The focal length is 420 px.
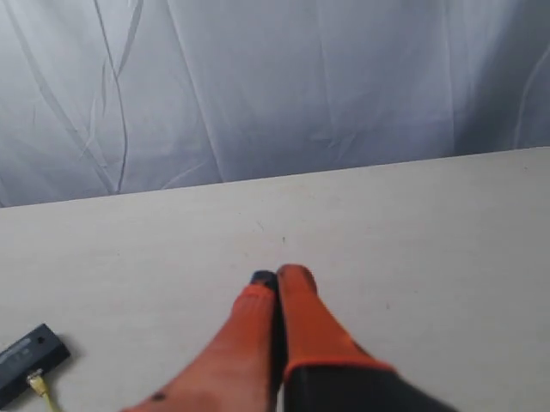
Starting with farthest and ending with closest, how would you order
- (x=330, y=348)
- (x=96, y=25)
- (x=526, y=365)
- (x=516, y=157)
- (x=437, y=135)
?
(x=437, y=135) → (x=96, y=25) → (x=516, y=157) → (x=526, y=365) → (x=330, y=348)

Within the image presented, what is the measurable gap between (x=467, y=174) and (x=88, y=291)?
582mm

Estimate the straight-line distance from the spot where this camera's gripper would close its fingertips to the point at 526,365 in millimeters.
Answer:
384

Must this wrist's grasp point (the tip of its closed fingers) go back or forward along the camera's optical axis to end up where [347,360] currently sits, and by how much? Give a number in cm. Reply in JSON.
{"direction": "back", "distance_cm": 4.7}

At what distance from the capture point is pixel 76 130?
2.873ft

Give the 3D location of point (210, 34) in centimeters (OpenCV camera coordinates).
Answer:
(-10.8, -26.6, 73.3)

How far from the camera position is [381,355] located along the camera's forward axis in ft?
1.406

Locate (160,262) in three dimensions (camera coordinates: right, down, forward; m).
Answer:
(-0.163, 0.105, 0.610)

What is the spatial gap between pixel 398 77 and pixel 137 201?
51.3 cm

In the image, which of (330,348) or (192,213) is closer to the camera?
(330,348)

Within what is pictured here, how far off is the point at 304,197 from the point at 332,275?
17.9 cm

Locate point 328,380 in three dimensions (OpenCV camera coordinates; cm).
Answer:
(0.9, 3.0, 6.6)

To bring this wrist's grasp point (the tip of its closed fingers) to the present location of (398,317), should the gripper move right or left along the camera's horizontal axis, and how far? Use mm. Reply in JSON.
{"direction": "right", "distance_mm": 134}

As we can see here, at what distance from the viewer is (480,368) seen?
0.402m

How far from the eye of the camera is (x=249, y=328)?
0.280 ft

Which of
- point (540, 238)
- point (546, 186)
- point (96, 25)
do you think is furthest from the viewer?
point (96, 25)

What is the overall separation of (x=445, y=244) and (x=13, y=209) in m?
0.763

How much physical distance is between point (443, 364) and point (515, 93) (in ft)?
1.812

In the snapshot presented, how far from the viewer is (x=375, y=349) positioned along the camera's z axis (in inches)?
17.13

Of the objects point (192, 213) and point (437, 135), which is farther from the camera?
point (437, 135)

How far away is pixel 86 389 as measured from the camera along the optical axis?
1.482 ft

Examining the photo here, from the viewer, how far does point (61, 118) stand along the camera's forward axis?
0.863 metres

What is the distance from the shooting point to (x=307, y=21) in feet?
2.326

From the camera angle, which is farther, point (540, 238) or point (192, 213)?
point (192, 213)

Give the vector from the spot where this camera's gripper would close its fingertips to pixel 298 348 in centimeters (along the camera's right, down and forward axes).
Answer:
(0.3, -0.5, -4.3)

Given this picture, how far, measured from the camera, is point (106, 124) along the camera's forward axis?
2.824 feet

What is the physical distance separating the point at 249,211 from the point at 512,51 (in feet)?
1.694
